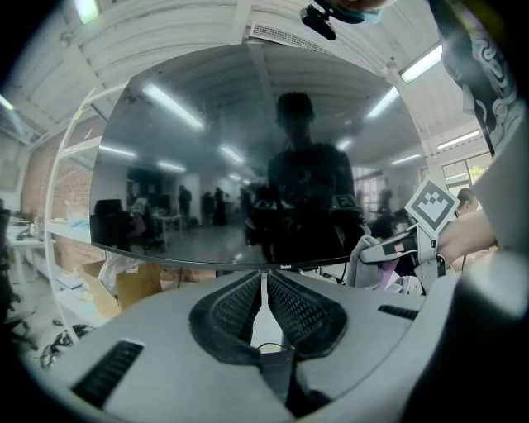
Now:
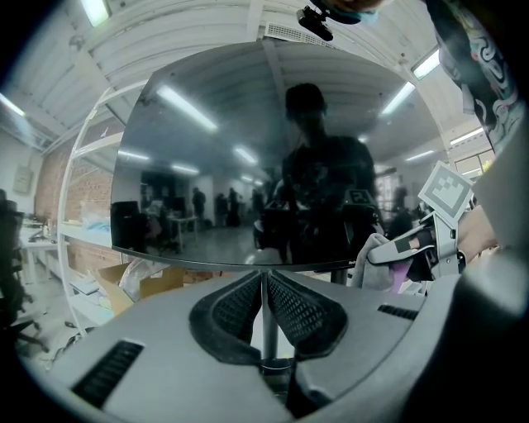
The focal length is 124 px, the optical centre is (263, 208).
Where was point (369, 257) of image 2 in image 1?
moved
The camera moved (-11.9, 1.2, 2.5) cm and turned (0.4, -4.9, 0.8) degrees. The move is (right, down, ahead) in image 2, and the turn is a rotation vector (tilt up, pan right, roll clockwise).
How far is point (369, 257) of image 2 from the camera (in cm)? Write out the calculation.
Same point in image 1: it moved, so can't triangulate
Depth by eye ≈ 17.2 cm
